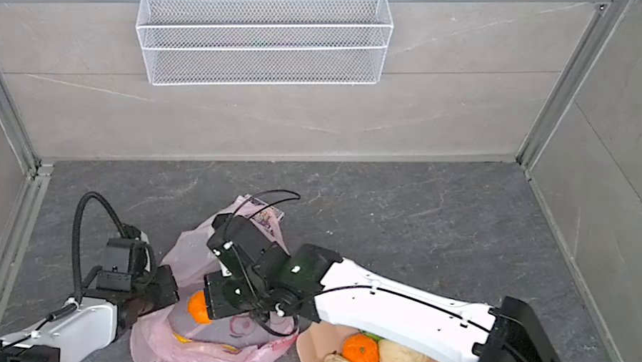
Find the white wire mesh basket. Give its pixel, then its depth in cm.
(214, 23), 93.8 cm
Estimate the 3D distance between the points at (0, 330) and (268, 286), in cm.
60.6
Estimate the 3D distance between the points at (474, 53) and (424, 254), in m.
0.420
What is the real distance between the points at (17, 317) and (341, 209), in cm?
68.9
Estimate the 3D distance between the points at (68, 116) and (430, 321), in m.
0.945
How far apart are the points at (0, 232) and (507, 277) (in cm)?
108.1
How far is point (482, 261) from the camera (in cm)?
105.8
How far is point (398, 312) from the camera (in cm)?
53.3
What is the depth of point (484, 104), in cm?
115.7
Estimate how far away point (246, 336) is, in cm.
94.6
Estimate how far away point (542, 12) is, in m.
0.987
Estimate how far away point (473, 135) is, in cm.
122.0
